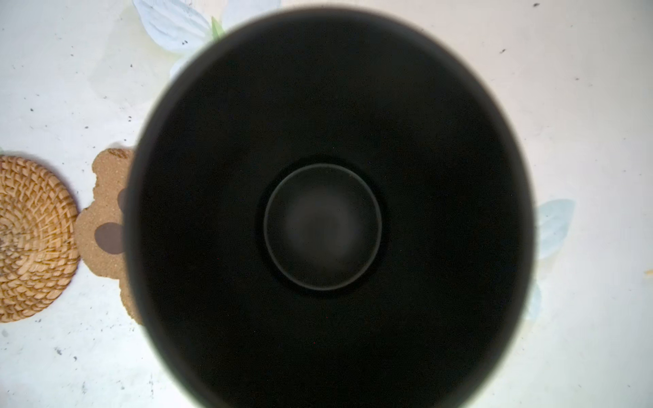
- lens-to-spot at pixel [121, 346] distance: 6.4 inches
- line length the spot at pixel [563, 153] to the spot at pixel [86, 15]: 13.8 inches
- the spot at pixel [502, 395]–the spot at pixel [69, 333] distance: 12.3 inches
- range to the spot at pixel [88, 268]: 6.3 inches
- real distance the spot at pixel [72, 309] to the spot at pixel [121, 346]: 1.7 inches
